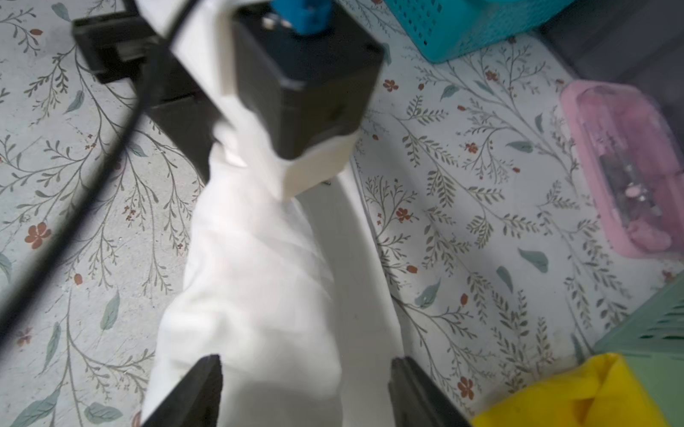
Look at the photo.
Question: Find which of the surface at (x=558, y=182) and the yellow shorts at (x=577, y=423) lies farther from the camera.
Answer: It's the surface at (x=558, y=182).

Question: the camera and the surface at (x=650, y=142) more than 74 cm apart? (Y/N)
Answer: N.

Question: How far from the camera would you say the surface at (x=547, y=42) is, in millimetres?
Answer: 411 mm from the camera.

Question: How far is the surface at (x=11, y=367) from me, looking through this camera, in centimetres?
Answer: Close to 17.4 cm.

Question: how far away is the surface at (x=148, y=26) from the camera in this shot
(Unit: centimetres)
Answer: 10.4 cm.

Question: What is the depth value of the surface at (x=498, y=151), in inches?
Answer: Estimated at 13.0 in.

